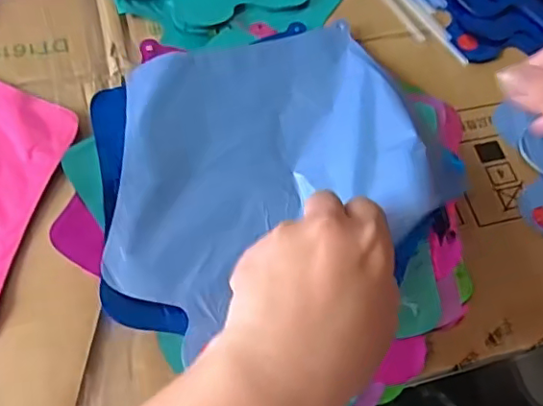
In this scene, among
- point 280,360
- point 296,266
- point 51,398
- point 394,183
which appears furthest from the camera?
point 394,183

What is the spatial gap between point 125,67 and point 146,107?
5.3 centimetres

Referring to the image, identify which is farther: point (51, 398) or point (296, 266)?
point (51, 398)

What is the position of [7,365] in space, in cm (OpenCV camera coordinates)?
(-14.1, 8.7, 29.5)

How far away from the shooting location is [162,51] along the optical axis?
40.0cm

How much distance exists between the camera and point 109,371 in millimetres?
303

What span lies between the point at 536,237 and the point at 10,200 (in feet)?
1.10

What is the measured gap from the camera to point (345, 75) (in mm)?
401

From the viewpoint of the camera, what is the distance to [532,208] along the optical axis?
0.37m

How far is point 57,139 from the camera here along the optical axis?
36.4 centimetres

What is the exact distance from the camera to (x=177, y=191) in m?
0.35

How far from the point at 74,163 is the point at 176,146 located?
0.211 feet

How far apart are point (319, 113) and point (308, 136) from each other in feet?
0.07

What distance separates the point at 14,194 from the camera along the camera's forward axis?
13.62 inches

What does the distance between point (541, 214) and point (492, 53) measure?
0.461 ft

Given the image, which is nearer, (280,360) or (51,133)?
(280,360)

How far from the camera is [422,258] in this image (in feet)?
1.14

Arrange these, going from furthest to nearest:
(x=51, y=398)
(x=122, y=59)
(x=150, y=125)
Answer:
(x=122, y=59), (x=150, y=125), (x=51, y=398)

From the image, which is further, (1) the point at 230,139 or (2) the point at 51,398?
(1) the point at 230,139

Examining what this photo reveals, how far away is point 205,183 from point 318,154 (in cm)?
7.7

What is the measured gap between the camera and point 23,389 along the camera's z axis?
11.39 inches

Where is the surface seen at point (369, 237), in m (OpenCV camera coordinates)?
(0.043, 0.015, 0.244)

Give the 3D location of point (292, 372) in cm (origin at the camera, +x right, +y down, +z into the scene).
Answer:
(0.8, 6.6, 21.4)
